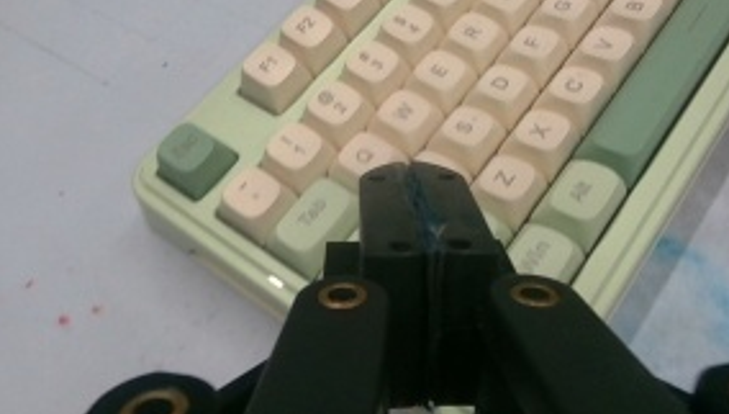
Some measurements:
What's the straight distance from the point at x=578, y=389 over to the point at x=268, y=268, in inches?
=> 4.3 in
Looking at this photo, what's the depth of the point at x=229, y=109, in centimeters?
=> 18.7 cm
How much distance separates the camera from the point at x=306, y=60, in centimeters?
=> 18.6 cm
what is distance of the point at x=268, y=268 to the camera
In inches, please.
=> 6.1 in
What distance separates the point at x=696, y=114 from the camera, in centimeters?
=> 16.1 cm
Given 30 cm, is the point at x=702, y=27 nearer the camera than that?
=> yes
